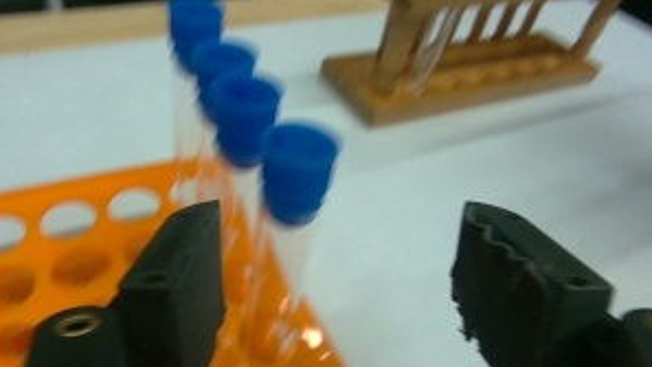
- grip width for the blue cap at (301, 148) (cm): 1.4
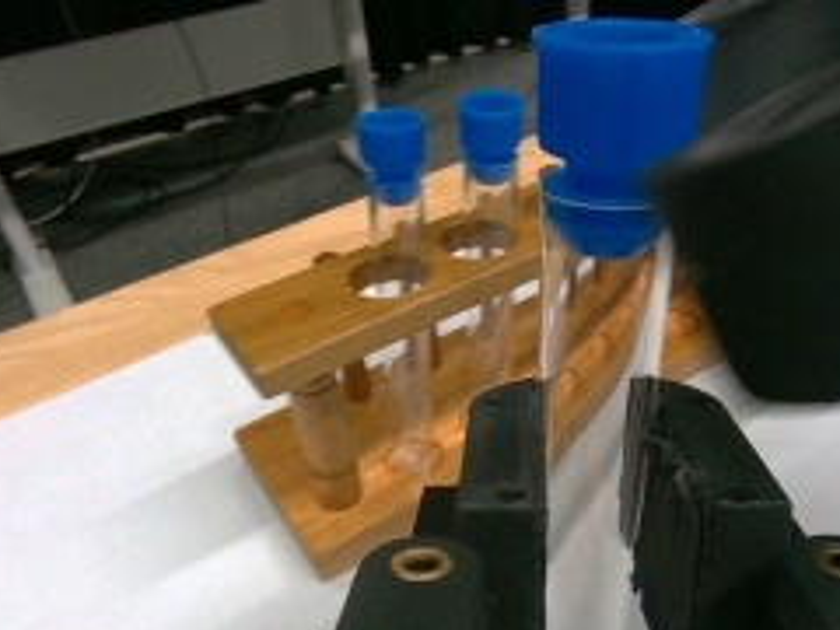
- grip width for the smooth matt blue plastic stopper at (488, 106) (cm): 1.4
